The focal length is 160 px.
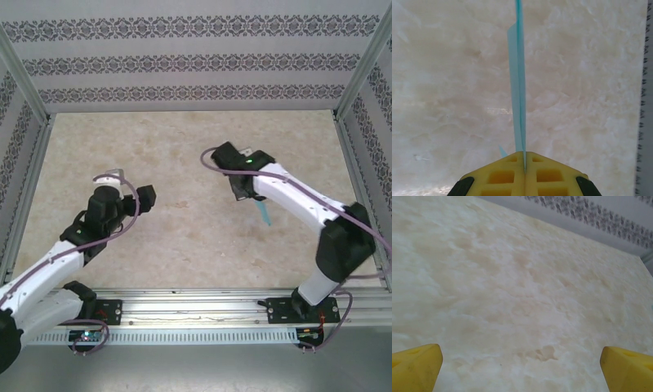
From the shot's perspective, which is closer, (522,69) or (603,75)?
(522,69)

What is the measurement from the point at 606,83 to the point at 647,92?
0.14m

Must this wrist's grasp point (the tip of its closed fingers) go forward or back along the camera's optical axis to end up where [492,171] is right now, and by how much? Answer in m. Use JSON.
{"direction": "back", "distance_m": 0.024}

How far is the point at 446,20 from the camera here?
0.682 ft

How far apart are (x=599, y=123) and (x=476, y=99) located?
24.6 centimetres

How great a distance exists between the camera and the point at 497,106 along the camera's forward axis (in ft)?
0.78

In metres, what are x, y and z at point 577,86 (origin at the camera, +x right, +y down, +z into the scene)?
(0.102, -0.025, 0.299)

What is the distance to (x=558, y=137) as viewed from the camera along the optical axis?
0.28 metres

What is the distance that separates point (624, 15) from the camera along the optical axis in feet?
1.15

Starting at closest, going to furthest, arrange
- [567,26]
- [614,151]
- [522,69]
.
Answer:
[522,69]
[567,26]
[614,151]

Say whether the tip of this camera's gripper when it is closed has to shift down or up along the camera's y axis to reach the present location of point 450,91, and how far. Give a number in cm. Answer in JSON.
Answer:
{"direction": "up", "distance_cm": 4.6}

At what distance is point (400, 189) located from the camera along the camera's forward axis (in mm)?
190

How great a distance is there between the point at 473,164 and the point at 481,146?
27 millimetres

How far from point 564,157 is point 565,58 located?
17.8cm

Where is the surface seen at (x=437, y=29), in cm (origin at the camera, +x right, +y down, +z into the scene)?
(-10.9, -9.0, 20.4)

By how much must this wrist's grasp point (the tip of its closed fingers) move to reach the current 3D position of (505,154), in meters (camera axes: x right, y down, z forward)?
(-0.026, 0.047, 0.150)

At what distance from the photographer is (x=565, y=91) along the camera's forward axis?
0.942ft

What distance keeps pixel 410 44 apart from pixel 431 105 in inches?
3.09

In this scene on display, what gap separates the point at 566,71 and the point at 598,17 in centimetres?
14.1

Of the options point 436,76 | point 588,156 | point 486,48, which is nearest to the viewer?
point 436,76

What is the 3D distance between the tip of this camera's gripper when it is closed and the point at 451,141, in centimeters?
15.4

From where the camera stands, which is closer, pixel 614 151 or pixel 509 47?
pixel 509 47

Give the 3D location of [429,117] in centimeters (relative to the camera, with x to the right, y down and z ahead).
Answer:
(-11.8, 2.2, 20.1)

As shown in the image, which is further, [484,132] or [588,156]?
[588,156]

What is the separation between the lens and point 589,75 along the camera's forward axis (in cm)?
31.0

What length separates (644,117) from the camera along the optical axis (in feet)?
1.26

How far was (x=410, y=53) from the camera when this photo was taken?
7.59 inches
